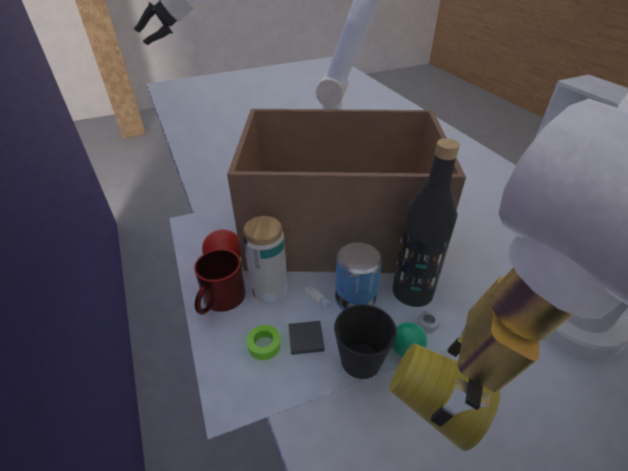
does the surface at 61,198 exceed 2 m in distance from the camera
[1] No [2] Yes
[1] No
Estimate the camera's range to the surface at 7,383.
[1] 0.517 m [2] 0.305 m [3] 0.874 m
[1] 0.517 m
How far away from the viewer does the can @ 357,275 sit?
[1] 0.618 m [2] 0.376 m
[1] 0.618 m
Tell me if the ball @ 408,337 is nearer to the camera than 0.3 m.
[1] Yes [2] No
[2] No
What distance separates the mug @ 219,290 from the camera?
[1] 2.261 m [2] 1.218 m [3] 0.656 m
[3] 0.656 m
